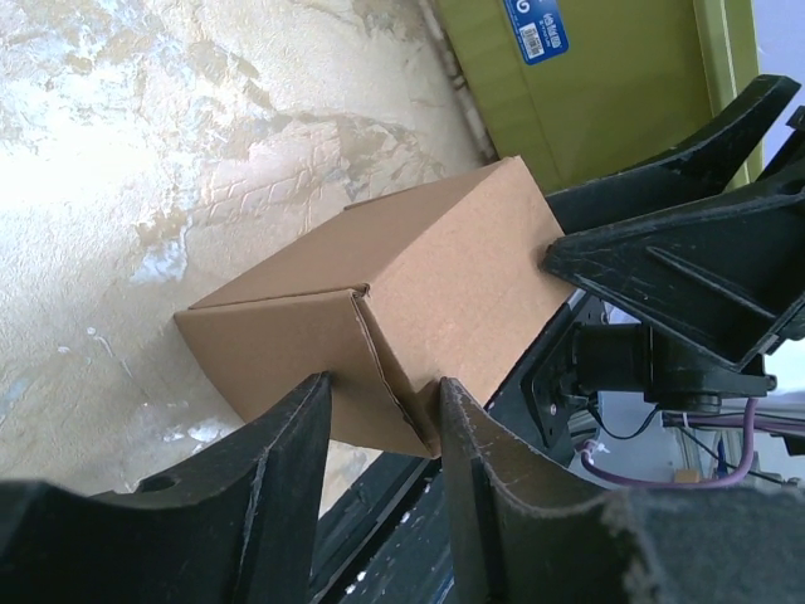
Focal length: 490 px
How far off is the paper box seen at <377, 302> from the hand's fingertips? -> about 3.0 centimetres
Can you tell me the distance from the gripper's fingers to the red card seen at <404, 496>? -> red card not visible
